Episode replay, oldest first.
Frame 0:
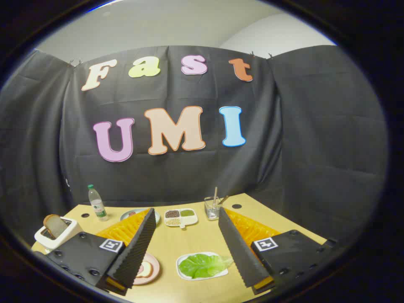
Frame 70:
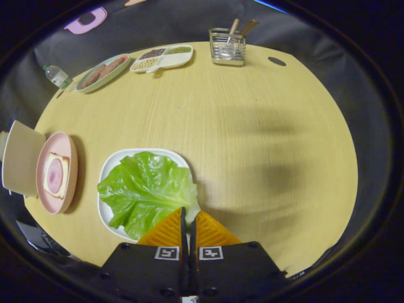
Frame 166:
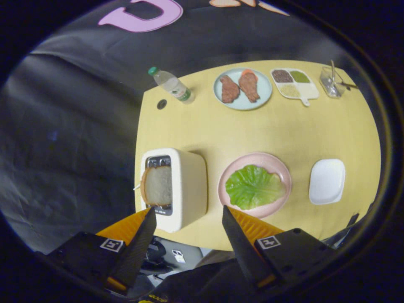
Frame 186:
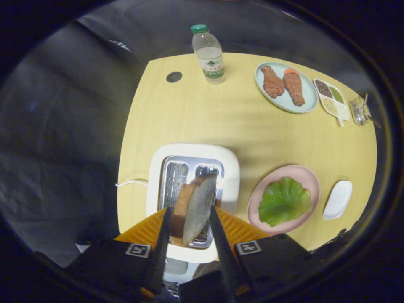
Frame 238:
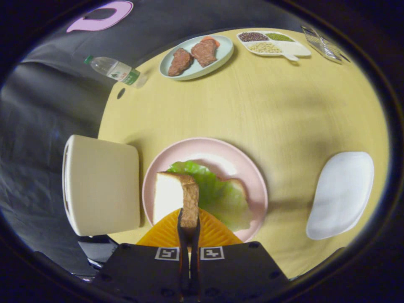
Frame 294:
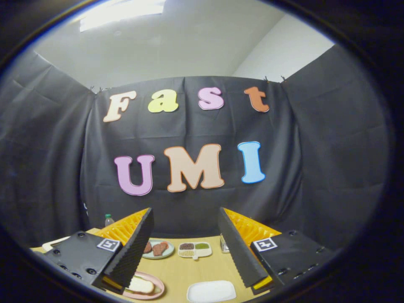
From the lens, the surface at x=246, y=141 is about 911 mm away.
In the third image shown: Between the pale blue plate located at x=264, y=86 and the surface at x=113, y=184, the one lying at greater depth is the surface at x=113, y=184.
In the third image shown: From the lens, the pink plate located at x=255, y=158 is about 363 mm away.
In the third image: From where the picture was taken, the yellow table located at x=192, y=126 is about 476 mm away.
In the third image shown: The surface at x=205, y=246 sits 371 mm from the camera.
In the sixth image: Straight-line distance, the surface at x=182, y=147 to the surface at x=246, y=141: 428 mm.
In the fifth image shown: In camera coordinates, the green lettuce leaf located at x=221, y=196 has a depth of 171 mm.
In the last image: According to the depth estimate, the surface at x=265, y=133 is 919 mm from the camera.
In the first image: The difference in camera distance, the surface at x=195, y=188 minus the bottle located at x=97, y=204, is 413 mm.
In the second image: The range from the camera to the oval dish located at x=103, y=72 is 271 mm.
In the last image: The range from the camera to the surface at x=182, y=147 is 882 mm.
